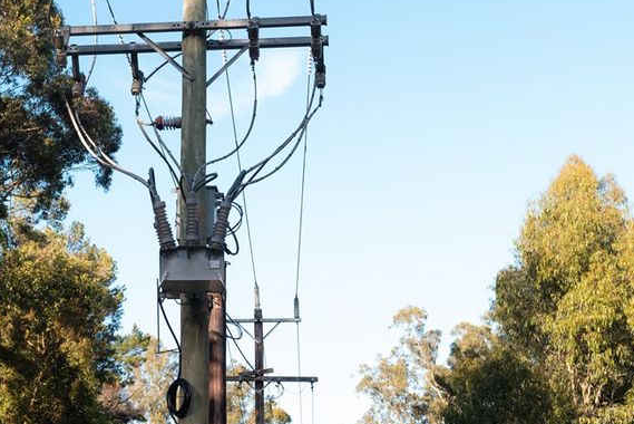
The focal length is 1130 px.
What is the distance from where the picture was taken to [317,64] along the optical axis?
988 cm

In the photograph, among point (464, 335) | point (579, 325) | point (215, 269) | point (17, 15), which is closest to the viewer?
point (215, 269)

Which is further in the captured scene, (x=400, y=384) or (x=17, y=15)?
(x=400, y=384)

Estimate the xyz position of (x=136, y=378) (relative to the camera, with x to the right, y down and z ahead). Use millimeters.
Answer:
(-9207, 8498, 57359)

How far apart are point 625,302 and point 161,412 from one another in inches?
1364

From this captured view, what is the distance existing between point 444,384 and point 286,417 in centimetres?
1677

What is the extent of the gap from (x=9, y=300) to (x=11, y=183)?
7.71m

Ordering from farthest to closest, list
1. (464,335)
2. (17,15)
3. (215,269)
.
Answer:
(464,335) → (17,15) → (215,269)

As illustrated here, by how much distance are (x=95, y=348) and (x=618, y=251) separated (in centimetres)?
1562

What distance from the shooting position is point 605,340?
27866 millimetres

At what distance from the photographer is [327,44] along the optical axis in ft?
32.0

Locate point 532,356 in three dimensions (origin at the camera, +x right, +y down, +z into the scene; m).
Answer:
(5.59, 3.76, 29.60)

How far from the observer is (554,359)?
94.5 ft

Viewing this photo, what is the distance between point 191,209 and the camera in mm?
8584

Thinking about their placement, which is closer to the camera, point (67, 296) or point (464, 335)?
point (67, 296)

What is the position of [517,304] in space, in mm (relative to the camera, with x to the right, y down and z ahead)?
(5297, 2433, 30089)

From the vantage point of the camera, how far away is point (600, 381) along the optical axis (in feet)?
92.3

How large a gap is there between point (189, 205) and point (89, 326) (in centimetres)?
2445

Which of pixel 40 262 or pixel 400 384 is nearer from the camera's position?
pixel 40 262

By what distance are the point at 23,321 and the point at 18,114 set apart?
31.0ft

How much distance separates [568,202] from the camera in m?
29.9

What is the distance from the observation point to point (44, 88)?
76.4 feet

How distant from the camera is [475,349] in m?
35.2
